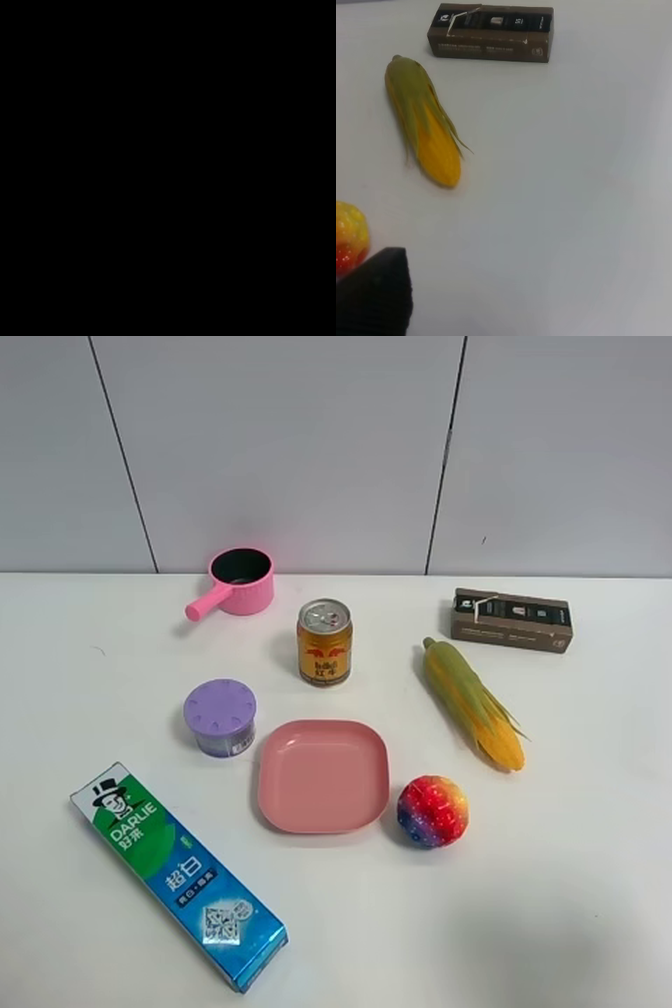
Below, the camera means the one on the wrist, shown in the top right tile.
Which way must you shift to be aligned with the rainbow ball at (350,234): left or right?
left
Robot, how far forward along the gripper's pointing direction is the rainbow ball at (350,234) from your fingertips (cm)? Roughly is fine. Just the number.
19
